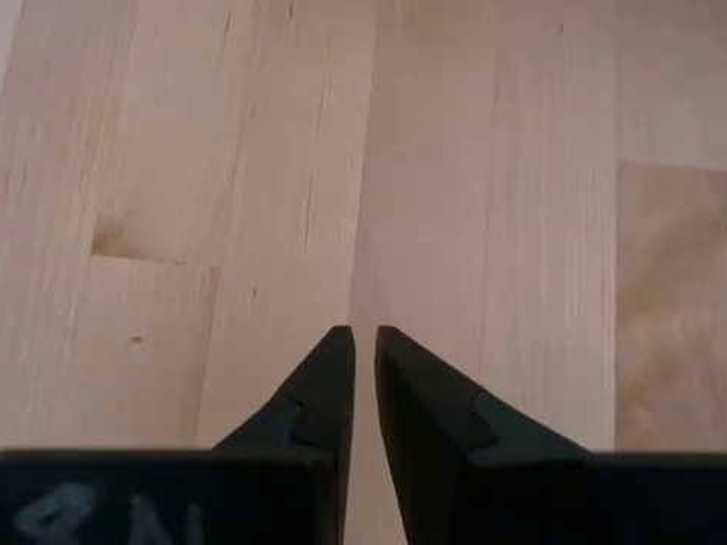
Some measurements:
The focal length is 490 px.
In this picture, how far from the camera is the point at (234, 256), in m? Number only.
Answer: 0.173
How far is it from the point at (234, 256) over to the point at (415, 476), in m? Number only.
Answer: 0.114
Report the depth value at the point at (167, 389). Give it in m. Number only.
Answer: 0.163
